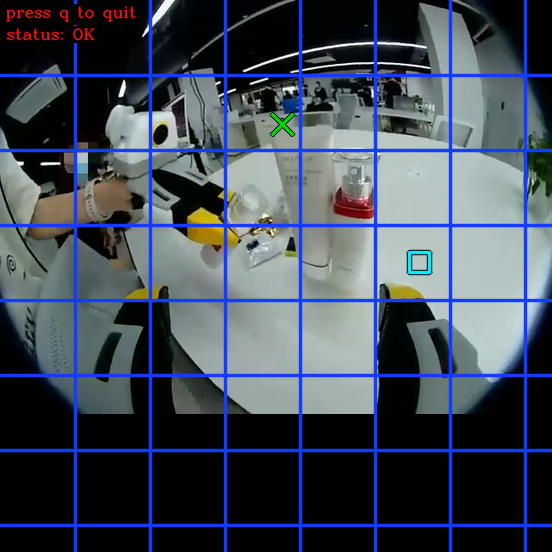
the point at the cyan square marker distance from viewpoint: 19.4 cm
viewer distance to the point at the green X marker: 257.2 cm
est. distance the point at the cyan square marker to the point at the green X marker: 273.0 cm
